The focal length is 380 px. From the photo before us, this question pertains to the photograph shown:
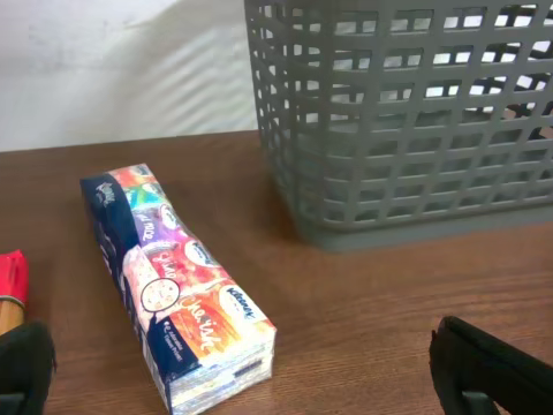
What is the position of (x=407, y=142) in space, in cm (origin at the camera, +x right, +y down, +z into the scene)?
(9.9, -5.0, 29.4)

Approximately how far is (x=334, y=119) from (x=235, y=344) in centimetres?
17.9

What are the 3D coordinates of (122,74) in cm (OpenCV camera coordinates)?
(-22.9, -19.8, 54.0)

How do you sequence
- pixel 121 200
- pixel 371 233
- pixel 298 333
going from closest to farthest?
1. pixel 298 333
2. pixel 121 200
3. pixel 371 233

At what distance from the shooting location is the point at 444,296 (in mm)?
334

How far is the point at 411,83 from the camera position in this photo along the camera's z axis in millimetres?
262

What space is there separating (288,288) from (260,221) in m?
0.103

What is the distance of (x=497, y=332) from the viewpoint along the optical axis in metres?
0.305

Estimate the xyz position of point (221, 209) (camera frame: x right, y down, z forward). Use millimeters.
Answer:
(-65, 2, 436)

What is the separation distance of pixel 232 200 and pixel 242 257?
0.345 feet

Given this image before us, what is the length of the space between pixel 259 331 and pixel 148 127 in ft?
1.507

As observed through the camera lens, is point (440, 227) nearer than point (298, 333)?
No

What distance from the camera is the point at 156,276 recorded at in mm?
257

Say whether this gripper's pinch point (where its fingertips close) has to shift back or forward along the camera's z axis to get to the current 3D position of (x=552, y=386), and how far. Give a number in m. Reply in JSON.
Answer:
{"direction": "back", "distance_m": 0.029}

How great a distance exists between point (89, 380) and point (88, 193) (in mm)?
179

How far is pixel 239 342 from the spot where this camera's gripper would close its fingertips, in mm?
139

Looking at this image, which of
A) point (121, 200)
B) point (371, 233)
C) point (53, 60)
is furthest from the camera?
point (53, 60)

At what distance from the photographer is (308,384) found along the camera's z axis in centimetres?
26.2

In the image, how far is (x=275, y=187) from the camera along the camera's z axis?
0.477 metres

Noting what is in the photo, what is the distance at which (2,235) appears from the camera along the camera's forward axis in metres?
0.386

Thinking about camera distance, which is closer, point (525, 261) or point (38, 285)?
point (38, 285)

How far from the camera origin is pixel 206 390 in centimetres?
22.5

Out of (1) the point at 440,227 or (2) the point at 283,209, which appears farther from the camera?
(2) the point at 283,209

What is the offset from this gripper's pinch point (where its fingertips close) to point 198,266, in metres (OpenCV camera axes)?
(-0.049, 0.009, 0.172)

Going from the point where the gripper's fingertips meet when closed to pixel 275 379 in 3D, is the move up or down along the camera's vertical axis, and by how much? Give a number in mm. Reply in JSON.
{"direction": "down", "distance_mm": 88}

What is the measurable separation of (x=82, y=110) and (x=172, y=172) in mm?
190

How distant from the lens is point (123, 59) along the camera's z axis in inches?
20.83
